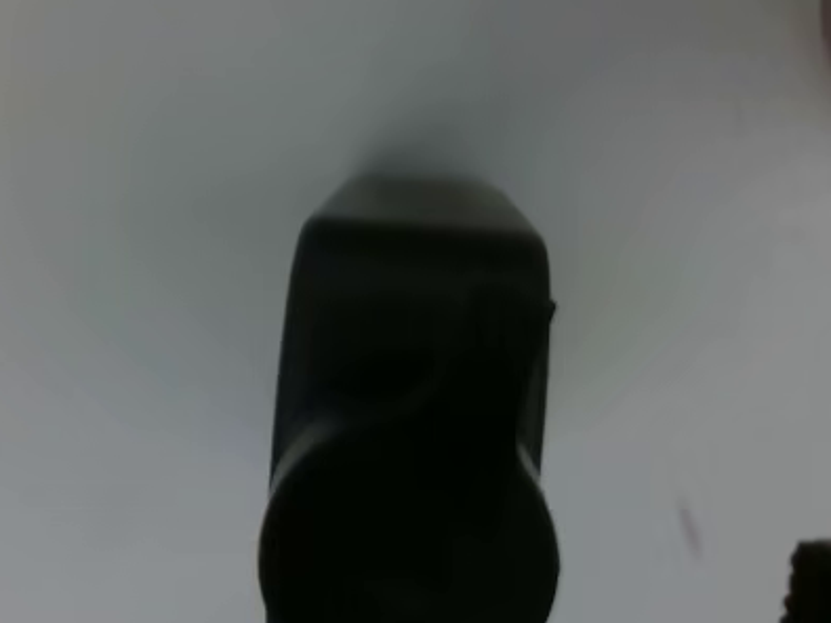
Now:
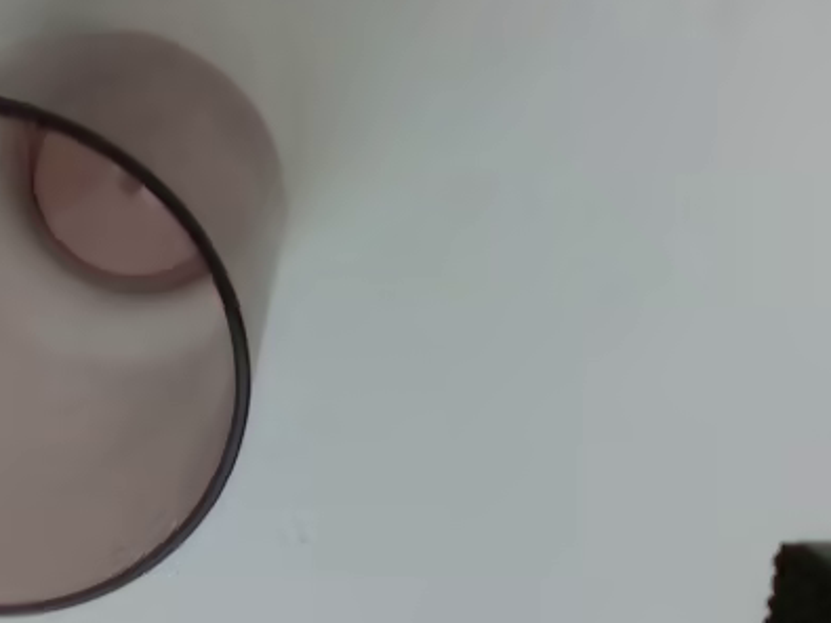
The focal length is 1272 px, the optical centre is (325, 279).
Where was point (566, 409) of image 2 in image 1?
out of view
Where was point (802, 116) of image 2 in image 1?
out of view
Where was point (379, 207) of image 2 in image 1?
out of view
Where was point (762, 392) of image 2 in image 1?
out of view
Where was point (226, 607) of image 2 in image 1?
out of view
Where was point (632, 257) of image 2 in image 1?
out of view
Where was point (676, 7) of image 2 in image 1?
out of view
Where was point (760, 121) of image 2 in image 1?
out of view
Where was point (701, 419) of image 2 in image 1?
out of view
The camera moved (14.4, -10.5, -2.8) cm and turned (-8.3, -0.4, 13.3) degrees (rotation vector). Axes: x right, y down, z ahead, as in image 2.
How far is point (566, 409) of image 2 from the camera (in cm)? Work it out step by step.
Match in image 1: out of view, so can't triangulate
Depth ≈ 27.4 cm
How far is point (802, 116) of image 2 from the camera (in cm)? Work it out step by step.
Match in image 1: out of view, so can't triangulate
Depth ≈ 25.4 cm
